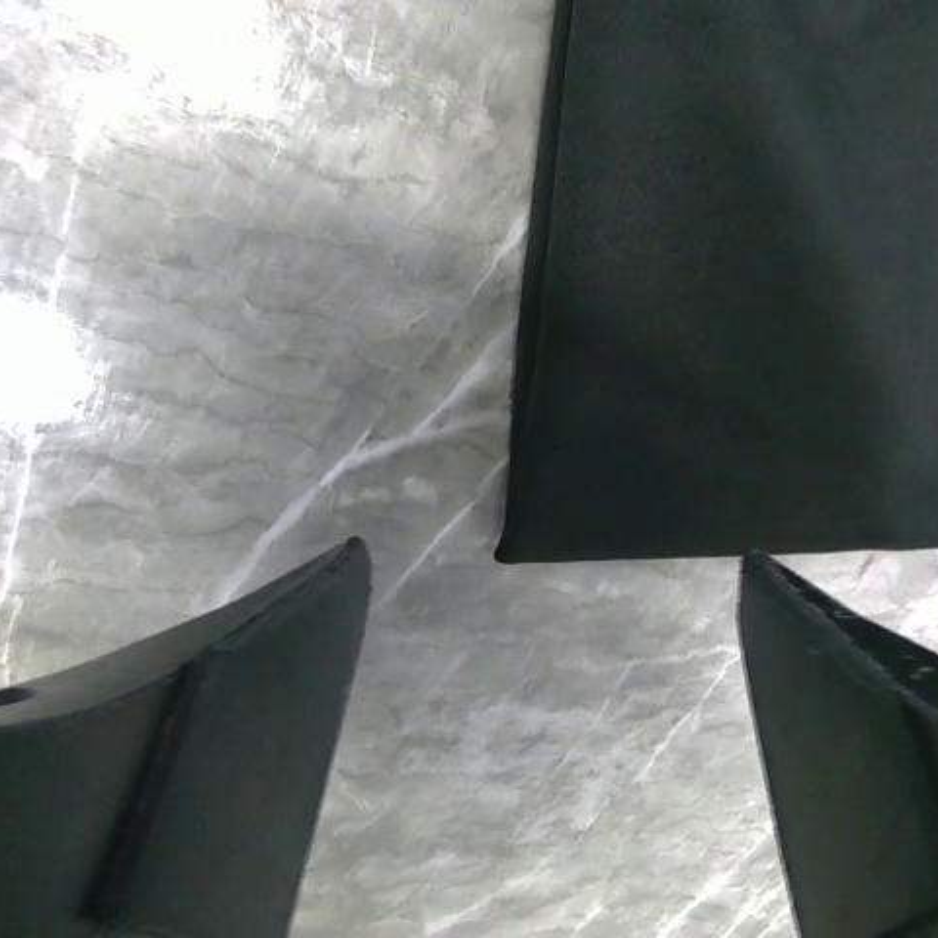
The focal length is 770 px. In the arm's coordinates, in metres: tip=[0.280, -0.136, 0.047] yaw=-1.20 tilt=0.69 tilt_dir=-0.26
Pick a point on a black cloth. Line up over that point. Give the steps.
Black cloth: pixel (860, 249)
Going straight down, the gripper lands at: (488, 501)
Offset right in the picture ≈ 0.090 m
Offset up in the picture ≈ 0.057 m
Picture right, in the arm's axes = (cos(yaw), sin(yaw)) = (cos(-1.20), sin(-1.20)) = (0.362, -0.932)
Picture up, in the arm's axes = (-sin(yaw), cos(yaw)) = (0.932, 0.362)
Move = offset right * picture right + offset up * picture up = 0.090 * (0.362, -0.932) + 0.057 * (0.932, 0.362) = (0.086, -0.063) m
Goal = tip + move = (0.280, -0.136) + (0.086, -0.063) = (0.366, -0.199) m
Distance to move = sqrt(0.086^2 + (-0.063)^2) = 0.107 m
Lined up before moving (within 0.02 m)? 0.107 >= 0.02, so no
